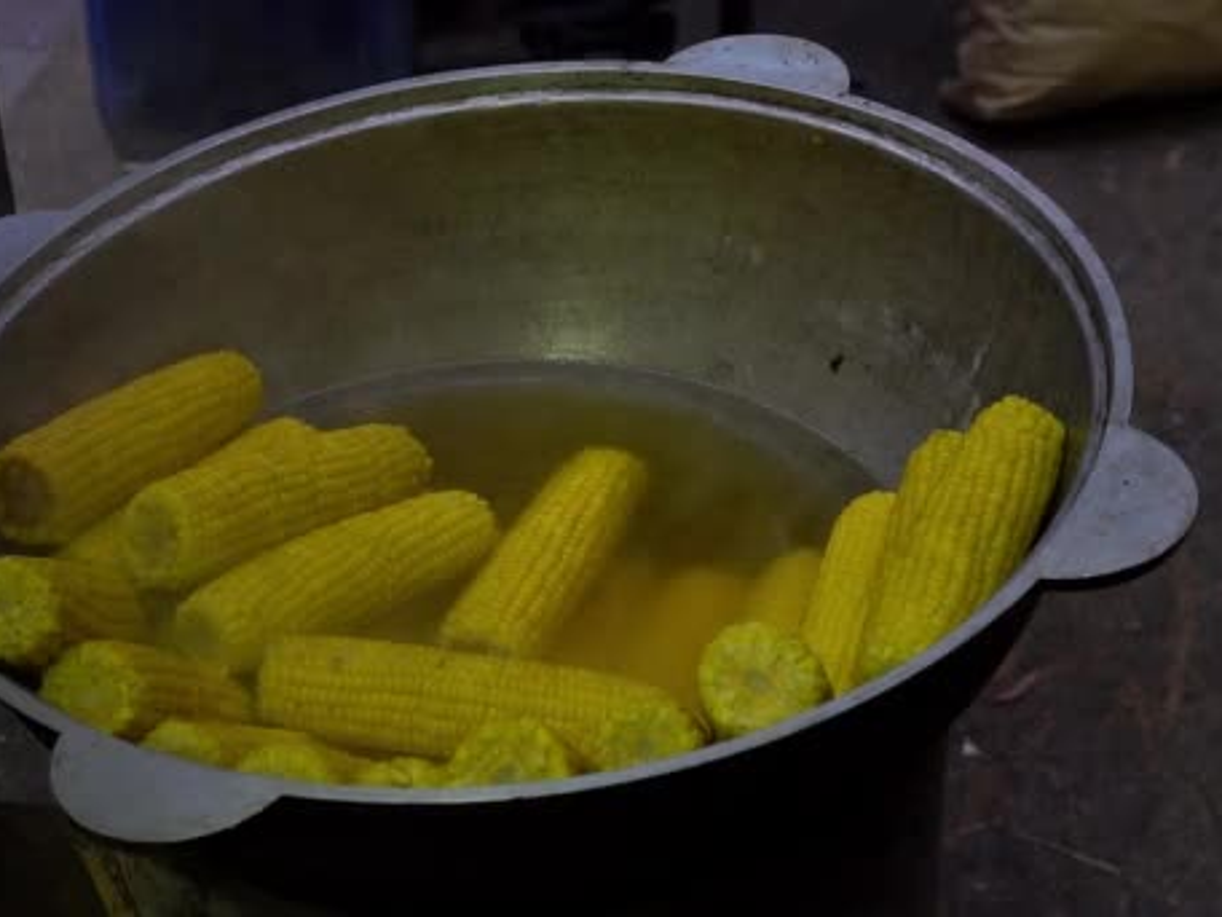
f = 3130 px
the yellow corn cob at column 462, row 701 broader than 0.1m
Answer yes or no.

no

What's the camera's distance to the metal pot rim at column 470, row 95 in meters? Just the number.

1.59

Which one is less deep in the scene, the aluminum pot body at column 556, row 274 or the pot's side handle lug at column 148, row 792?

pot's side handle lug

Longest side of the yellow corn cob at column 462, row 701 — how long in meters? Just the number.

0.19

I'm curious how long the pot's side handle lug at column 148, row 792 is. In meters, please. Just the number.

0.08

